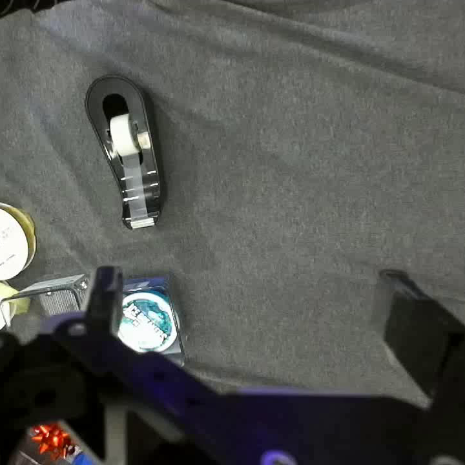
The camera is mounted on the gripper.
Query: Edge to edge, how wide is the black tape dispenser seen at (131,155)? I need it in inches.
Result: Around 2.2 in
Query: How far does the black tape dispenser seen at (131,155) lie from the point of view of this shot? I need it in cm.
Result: Around 51.3 cm
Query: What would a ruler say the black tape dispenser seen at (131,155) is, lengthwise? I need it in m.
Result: Around 0.170 m
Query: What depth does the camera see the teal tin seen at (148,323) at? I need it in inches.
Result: Around 21.9 in
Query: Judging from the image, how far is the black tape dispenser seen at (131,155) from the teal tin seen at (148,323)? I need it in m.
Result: Around 0.195 m
